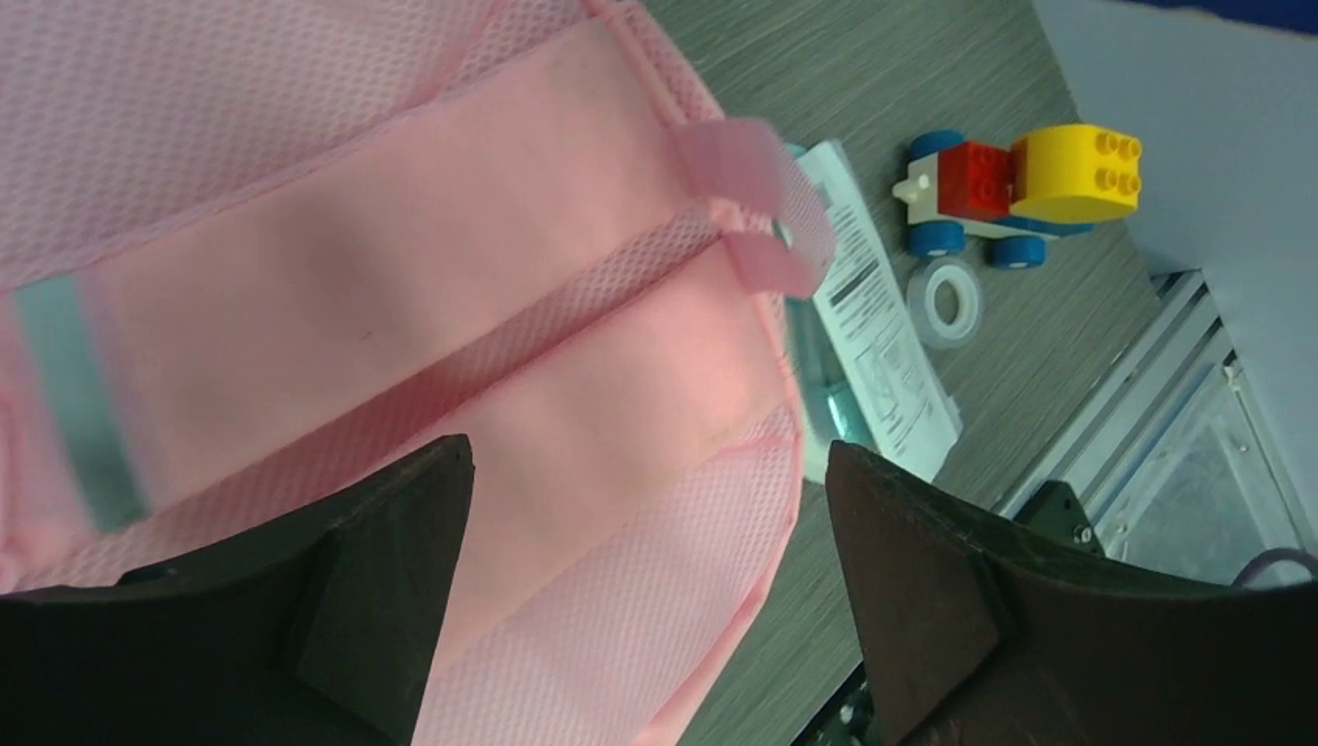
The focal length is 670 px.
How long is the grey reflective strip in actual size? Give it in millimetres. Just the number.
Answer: 56
